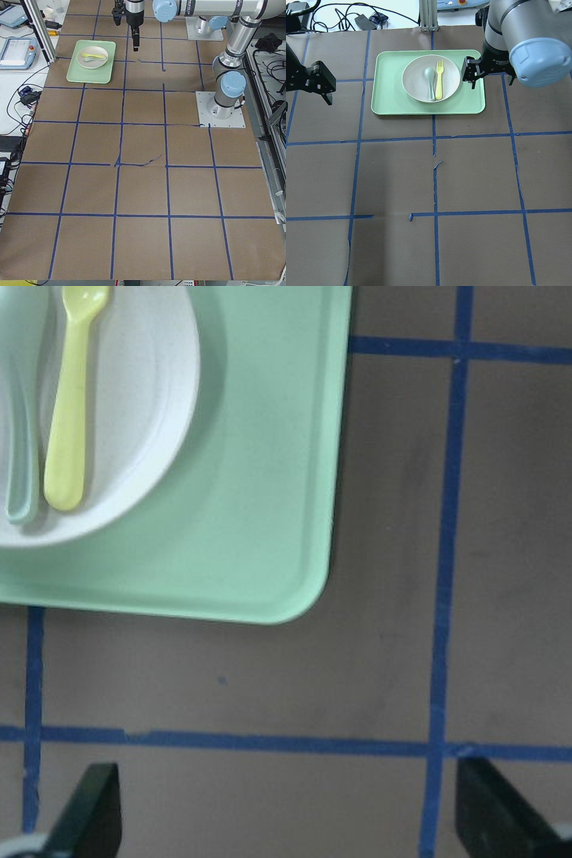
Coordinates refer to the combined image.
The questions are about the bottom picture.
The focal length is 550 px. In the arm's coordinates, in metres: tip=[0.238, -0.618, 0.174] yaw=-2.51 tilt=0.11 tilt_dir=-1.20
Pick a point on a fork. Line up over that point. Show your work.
Fork: at (71, 405)
Going straight down, the gripper lands at: (258, 671)
Offset right in the picture ≈ -0.101 m
Offset up in the picture ≈ 0.155 m
Picture right, in the arm's axes = (cos(yaw), sin(yaw)) = (cos(-2.51), sin(-2.51)) = (-0.807, -0.590)
Picture up, in the arm's axes = (-sin(yaw), cos(yaw)) = (0.590, -0.807)
Move = offset right × picture right + offset up × picture up = -0.101 × (-0.807, -0.590) + 0.155 × (0.590, -0.807) = (0.173, -0.065) m
New position = tip + move = (0.238, -0.618) + (0.173, -0.065) = (0.411, -0.683) m
Distance to move = √(0.173² + (-0.065)²) = 0.185 m
Lined up to begin with (within 0.02 m)? 0.185 ≥ 0.02, so no
